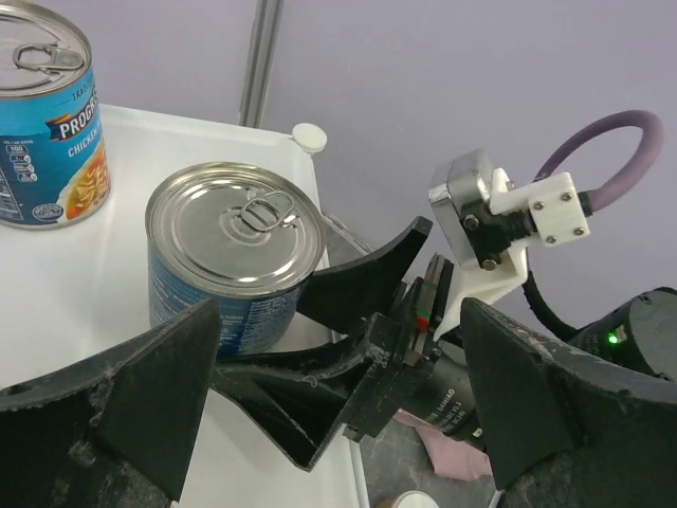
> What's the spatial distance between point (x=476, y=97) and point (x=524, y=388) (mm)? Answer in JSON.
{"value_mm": 534}
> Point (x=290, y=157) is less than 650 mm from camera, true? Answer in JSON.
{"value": true}
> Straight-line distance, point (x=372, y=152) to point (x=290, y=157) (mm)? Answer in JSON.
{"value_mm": 336}
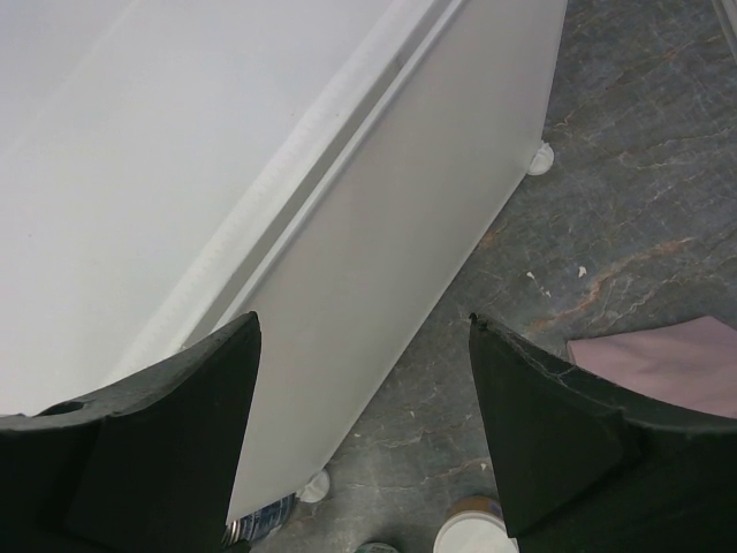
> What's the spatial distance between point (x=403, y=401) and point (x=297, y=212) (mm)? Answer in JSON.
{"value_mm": 313}
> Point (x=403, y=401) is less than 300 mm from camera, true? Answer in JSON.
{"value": false}
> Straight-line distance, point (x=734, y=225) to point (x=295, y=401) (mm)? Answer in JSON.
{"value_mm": 420}
